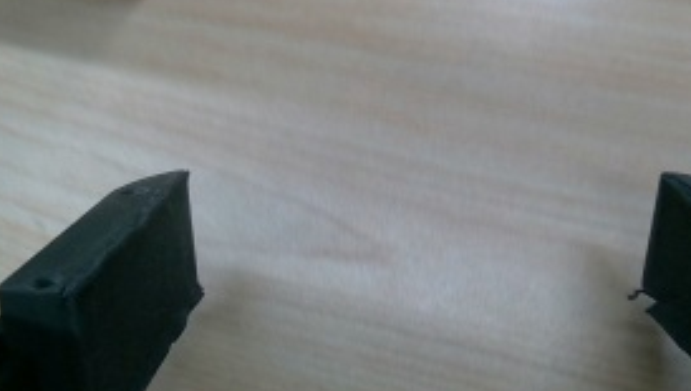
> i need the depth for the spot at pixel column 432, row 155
12.1 centimetres
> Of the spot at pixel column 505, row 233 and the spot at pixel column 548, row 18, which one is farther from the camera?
the spot at pixel column 548, row 18
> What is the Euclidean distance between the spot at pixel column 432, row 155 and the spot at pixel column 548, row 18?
5.1 centimetres
